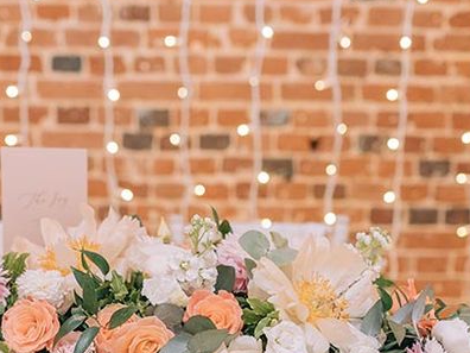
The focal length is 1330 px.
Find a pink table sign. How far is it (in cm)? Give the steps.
Position in the image: (42, 189)
Edges: (2, 245), (77, 149)
Span in pixels = sqrt((77 - 2)^2 + (245 - 149)^2) = 122 px
Physical span ≈ 16.1 cm
Depth = focal length * physical span / span in pixels = 1330 * 16.1 / 122 = 175.5 cm
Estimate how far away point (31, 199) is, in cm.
176.1
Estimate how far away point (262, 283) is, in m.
1.35
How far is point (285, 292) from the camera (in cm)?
134.1
